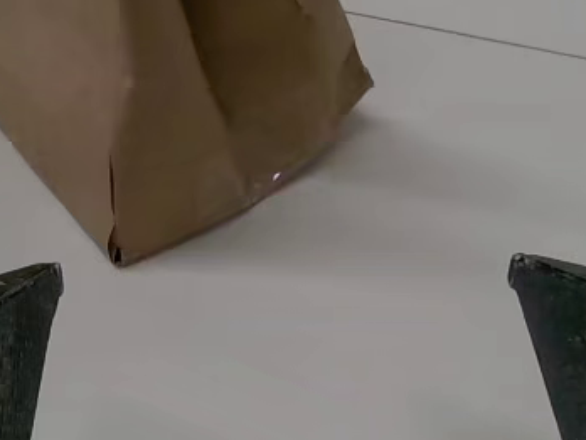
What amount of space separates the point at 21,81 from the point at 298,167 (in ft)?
0.323

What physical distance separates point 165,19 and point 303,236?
8.5cm

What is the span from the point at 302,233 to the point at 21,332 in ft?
0.460

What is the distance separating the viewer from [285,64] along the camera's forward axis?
0.198 m

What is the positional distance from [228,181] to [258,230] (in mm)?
20

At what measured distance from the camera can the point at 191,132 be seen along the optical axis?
186 mm

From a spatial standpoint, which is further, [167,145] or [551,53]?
[551,53]

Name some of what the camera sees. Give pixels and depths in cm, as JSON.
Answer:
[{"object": "bag", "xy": [110, 36], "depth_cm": 15.9}]

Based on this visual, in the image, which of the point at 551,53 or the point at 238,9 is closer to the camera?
the point at 238,9

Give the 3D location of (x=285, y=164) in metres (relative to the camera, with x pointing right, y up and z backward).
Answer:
(-0.003, 0.019, -0.223)

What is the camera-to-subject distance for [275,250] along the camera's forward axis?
212 millimetres

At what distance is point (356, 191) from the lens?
0.757ft

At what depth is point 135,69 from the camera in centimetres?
16.4

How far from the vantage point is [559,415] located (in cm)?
9.4

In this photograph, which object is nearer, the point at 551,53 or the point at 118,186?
the point at 118,186

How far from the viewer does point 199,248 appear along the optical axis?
211 mm

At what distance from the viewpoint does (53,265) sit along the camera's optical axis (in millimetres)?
99

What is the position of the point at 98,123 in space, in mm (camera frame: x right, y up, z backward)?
(-54, 27, -178)
